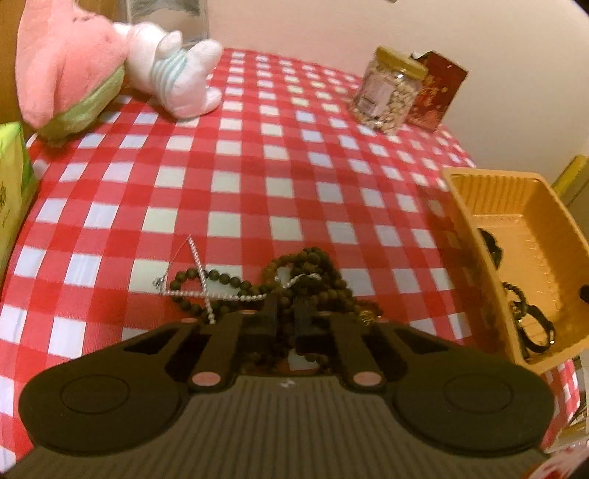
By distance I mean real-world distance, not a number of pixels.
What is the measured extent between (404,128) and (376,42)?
11.44 inches

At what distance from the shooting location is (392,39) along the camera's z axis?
53.6cm

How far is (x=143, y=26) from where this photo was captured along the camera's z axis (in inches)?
9.01

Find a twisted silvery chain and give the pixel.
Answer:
(206, 293)

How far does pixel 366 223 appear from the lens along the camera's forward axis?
0.892 feet

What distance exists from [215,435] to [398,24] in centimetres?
78.6

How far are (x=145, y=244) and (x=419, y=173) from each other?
37.1 centimetres

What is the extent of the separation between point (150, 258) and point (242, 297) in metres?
0.07

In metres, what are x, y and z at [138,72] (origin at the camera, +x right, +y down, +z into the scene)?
(-0.181, -0.196, 0.256)

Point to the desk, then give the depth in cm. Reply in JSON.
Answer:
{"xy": [236, 176], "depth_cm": 26.4}

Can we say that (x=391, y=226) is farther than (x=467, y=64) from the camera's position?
No

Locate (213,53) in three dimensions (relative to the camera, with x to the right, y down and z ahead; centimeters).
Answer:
(-7.9, -19.2, 24.1)

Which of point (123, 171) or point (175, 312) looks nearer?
point (175, 312)

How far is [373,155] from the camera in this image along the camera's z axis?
36.4 cm

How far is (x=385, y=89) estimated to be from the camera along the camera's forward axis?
14.37 inches

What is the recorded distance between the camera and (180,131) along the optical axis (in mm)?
289

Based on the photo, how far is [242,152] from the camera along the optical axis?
289mm

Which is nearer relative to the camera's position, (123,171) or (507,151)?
(123,171)

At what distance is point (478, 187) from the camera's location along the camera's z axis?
30.5 centimetres
